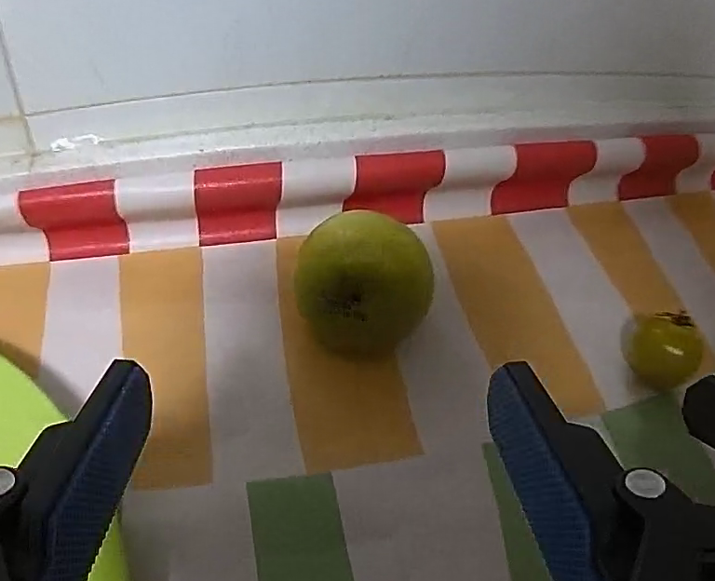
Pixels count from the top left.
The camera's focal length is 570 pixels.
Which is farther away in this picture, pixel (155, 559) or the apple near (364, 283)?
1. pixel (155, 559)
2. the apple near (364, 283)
2
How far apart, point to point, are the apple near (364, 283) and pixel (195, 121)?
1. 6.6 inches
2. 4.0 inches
2
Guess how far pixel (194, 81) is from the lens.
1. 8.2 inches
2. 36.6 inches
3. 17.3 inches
1
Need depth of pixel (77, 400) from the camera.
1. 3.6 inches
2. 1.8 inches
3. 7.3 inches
3
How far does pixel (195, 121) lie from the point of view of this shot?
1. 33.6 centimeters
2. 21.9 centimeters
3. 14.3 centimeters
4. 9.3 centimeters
2
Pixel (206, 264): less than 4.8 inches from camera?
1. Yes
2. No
2
